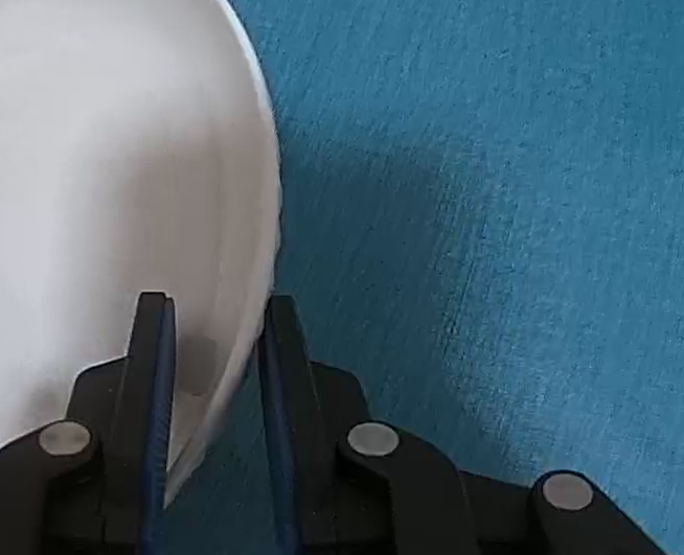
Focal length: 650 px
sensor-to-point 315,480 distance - 3.2 inches.
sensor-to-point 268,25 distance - 7.1 inches.
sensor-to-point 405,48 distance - 7.0 inches.
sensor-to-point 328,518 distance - 3.0 inches.
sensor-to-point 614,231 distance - 6.6 inches.
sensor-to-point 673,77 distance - 6.9 inches.
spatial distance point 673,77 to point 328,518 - 6.6 inches.
